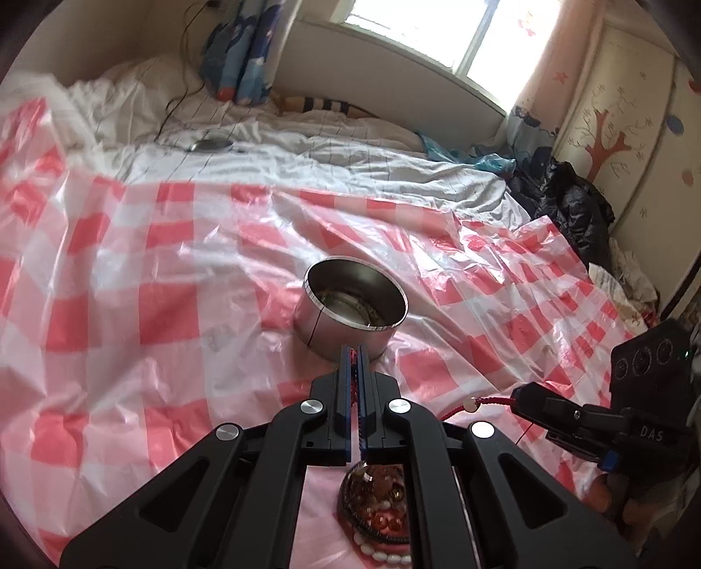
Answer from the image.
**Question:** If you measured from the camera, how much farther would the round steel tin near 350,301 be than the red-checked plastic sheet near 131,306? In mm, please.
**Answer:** Approx. 114 mm

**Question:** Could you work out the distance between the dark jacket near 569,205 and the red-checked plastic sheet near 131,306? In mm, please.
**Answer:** Approx. 1199 mm

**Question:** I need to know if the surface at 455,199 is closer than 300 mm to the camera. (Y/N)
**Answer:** N

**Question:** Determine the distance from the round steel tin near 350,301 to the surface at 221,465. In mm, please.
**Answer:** Approx. 239 mm

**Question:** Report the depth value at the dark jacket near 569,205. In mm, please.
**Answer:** Approx. 727 mm

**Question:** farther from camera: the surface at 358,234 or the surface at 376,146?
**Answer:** The surface at 376,146

